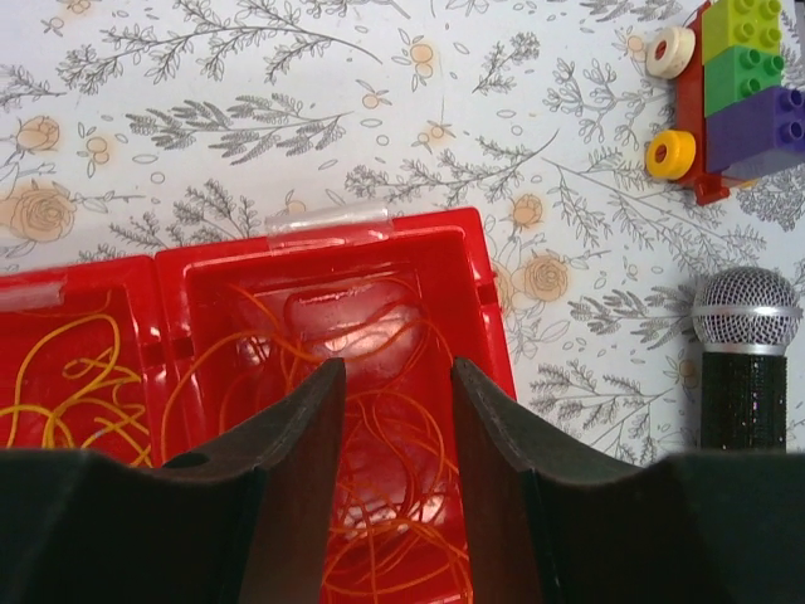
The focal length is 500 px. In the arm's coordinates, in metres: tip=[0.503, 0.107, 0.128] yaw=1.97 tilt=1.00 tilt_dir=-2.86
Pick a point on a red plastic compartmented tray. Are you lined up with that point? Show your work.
Red plastic compartmented tray: at (404, 296)
Where the gripper would land if lowered straight down: (364, 369)
Error right in the picture ≈ 0.020 m
Error up in the picture ≈ 0.038 m
Picture right, in the arm's axes = (cos(yaw), sin(yaw)) = (cos(1.97), sin(1.97)) = (-0.389, 0.921)
Picture up, in the arm's axes = (-sin(yaw), cos(yaw)) = (-0.921, -0.389)
Move = error right × picture right + error up × picture up = 0.020 × (-0.389, 0.921) + 0.038 × (-0.921, -0.389) = (-0.043, 0.004) m
New position = tip + move = (0.503, 0.107) + (-0.043, 0.004) = (0.460, 0.111) m
Length of the move = √((-0.043)² + 0.004²) = 0.043 m
Lined up (within 0.02 m)? 0.043 ≥ 0.02, so no
